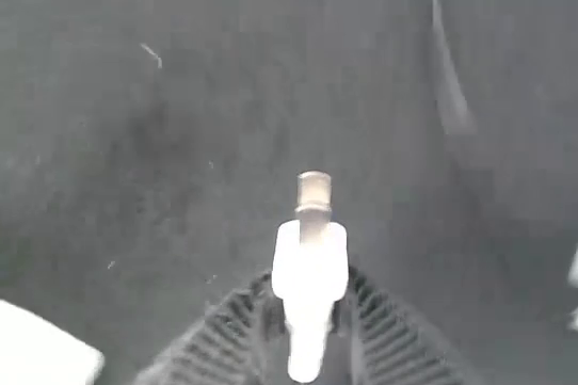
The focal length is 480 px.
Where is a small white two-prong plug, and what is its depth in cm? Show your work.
Pixel: (310, 263)
Edges: (271, 277), (348, 277)
Apparent size = 348 - 271 = 77 px
True size: about 1.8 cm
Depth = focal length * true size / apparent size = 480 * 1.8 / 77 = 11.2 cm
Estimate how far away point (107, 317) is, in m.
0.180
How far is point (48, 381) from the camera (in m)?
0.175
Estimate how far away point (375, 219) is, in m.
0.180
